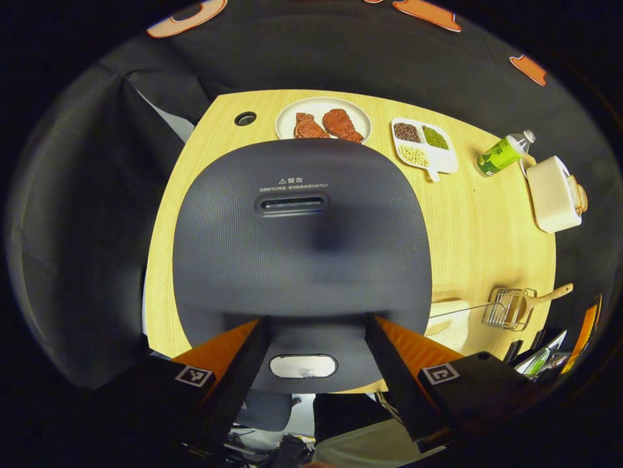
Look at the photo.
**Question:** Please determine how far apart point (304, 243) and the rice cooker near (302, 260) are.
**Answer:** 13 mm

**Question:** Please determine how far apart point (212, 213) and point (460, 136) are.
**Answer:** 599 mm

**Question:** Please determine how far apart point (426, 143) and point (369, 250) are.
**Answer:** 389 mm

**Question:** Please determine how far apart point (200, 178) and point (420, 127) are.
**Answer:** 474 mm

**Question:** Along the viewing direction, how far away is the rice cooker near (302, 260)?
**Answer:** 141 mm

